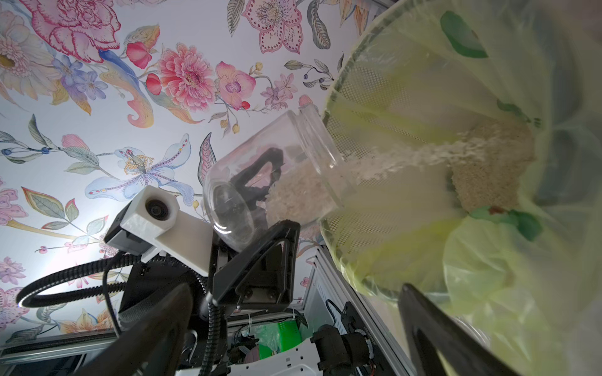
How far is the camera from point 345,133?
0.283 m

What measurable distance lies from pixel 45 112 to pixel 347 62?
0.605 meters

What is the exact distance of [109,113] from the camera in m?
0.467

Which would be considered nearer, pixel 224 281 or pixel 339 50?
pixel 224 281

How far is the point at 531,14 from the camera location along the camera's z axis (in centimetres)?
10.1

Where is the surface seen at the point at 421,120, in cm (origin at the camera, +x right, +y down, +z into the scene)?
(17.5, -7.7, 28.8)

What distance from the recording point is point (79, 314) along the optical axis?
1.985 ft

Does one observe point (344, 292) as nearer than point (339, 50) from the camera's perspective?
No

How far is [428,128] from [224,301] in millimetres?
320

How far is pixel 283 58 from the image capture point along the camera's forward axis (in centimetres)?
53.6

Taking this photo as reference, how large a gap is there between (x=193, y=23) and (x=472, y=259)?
0.591 meters

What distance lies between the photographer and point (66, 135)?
1.498ft

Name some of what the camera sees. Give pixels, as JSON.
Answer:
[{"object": "moldy rice", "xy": [303, 192]}, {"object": "tilted jar", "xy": [286, 146]}]

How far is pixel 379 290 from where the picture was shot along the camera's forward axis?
0.172 m

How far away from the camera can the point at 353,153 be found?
0.972 ft

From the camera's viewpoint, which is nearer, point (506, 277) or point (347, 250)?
point (506, 277)

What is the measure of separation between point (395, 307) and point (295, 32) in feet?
1.871

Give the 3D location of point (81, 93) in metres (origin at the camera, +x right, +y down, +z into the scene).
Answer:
(-0.446, -0.170, 0.441)
